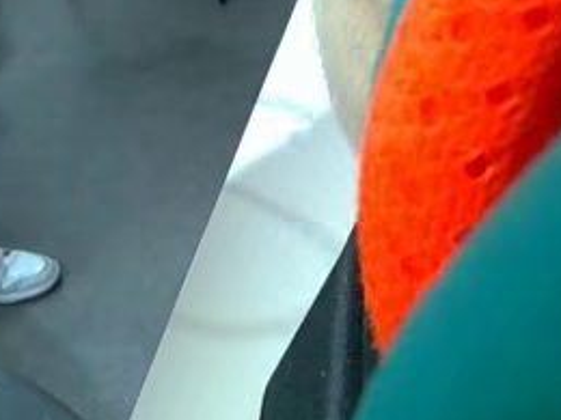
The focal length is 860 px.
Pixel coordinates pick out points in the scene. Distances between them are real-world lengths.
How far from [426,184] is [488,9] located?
13 mm

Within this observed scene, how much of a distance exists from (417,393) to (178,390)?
296 millimetres

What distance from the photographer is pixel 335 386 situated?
6.9 cm

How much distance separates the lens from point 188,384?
34.6 cm

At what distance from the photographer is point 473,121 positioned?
0.057 meters

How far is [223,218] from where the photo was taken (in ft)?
1.290

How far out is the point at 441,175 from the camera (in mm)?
59

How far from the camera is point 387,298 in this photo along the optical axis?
65 mm

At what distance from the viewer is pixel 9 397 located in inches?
16.55

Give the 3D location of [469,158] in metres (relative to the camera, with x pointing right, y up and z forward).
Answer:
(0.013, 0.004, 0.058)

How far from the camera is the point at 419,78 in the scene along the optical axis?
5.8 cm

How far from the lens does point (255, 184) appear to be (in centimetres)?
40.6

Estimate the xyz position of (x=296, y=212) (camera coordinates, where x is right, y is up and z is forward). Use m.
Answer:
(0.008, 0.000, 0.392)

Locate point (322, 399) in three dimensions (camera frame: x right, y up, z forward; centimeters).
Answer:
(0.4, -1.5, 6.9)
